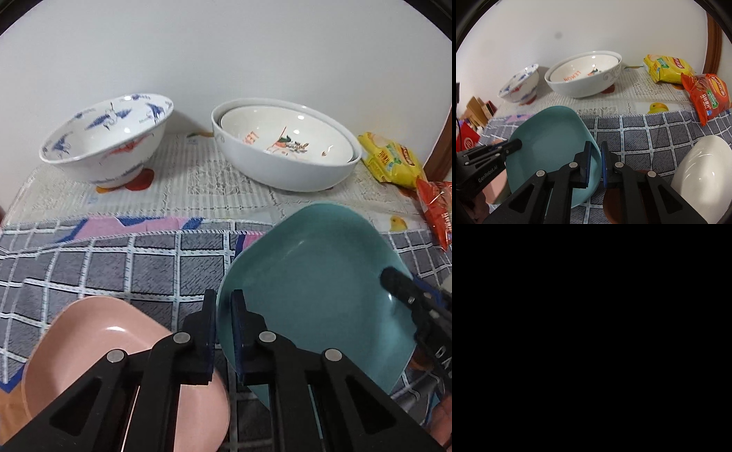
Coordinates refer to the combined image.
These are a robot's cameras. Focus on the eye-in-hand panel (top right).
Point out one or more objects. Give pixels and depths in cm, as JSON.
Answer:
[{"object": "lemon-print bowl", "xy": [580, 74], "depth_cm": 30.6}, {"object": "big white bowl", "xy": [576, 87], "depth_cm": 18.9}, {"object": "brown dish", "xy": [611, 203], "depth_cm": 8.8}]

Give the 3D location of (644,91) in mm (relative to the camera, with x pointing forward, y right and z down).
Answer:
(224, 111, -59)

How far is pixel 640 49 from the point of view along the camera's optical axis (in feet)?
0.916

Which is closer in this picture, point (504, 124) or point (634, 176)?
point (634, 176)

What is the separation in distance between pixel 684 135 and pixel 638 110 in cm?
9.8

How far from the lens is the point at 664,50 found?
0.860 ft

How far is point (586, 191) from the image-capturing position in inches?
3.93

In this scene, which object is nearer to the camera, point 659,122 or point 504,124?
point 659,122

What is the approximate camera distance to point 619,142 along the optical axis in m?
0.155

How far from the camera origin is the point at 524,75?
13.06 inches

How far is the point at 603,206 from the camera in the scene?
3.69 inches

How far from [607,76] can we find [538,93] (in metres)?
0.258

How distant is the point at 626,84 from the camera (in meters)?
0.256

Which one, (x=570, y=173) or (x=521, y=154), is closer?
(x=570, y=173)

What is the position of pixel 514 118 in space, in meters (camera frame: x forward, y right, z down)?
(0.237, -0.233, 0.002)

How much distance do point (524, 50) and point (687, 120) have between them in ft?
1.751

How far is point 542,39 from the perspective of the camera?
0.259 m

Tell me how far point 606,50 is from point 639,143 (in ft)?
0.981
